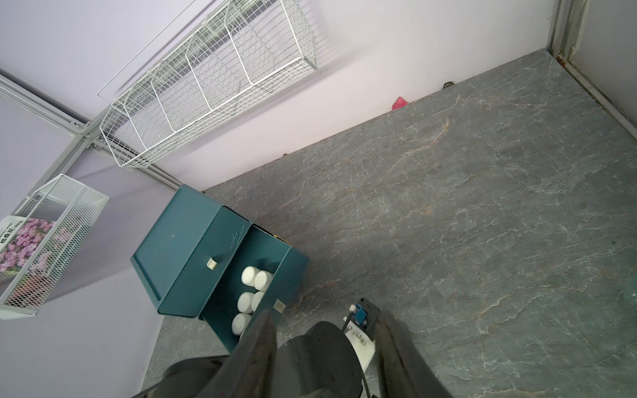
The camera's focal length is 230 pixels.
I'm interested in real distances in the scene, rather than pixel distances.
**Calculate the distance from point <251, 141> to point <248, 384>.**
74.6 centimeters

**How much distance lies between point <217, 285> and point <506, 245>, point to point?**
53.1 centimeters

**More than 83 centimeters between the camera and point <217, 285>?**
No

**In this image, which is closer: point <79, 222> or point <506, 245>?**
Point <506, 245>

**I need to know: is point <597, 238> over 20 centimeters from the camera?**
Yes

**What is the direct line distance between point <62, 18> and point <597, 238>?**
103.5 centimeters

